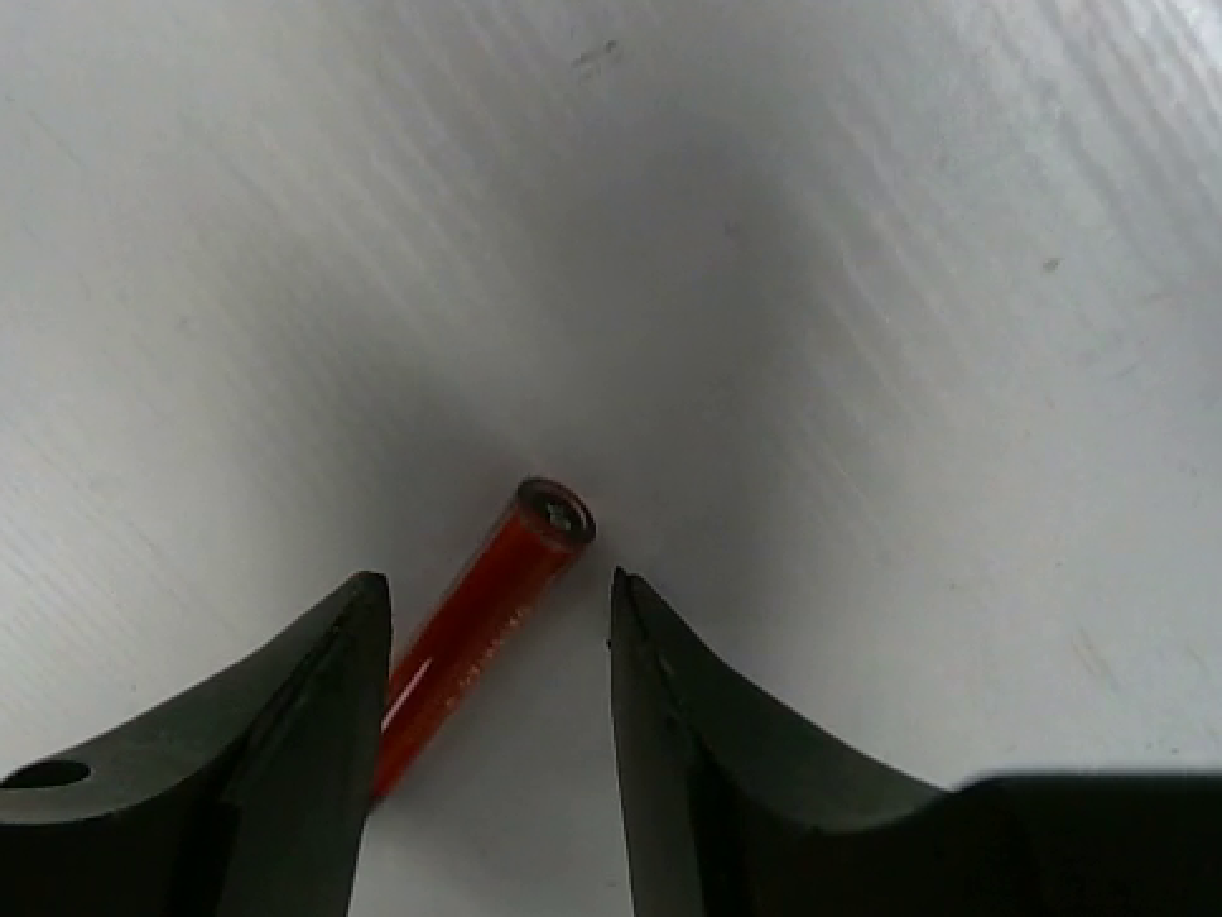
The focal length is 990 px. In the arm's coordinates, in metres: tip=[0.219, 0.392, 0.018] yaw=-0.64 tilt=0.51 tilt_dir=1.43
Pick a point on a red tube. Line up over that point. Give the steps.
Red tube: at (544, 529)
Spot straight below the gripper: (499, 597)
Offset right in the picture ~ 0.007 m
Offset up in the picture ~ 0.013 m
Picture right, in the arm's axes = (cos(yaw), sin(yaw)) = (cos(-0.64), sin(-0.64)) = (0.802, -0.597)
Picture up, in the arm's axes = (-sin(yaw), cos(yaw)) = (0.597, 0.802)
Move = offset right * picture right + offset up * picture up = 0.007 * (0.802, -0.597) + 0.013 * (0.597, 0.802) = (0.013, 0.006) m
Goal = tip + move = (0.219, 0.392) + (0.013, 0.006) = (0.232, 0.398) m
Distance to move = sqrt(0.013**2 + 0.006**2) = 0.014 m
Lined up before moving (within 0.02 m)? 0.014 < 0.02, so yes
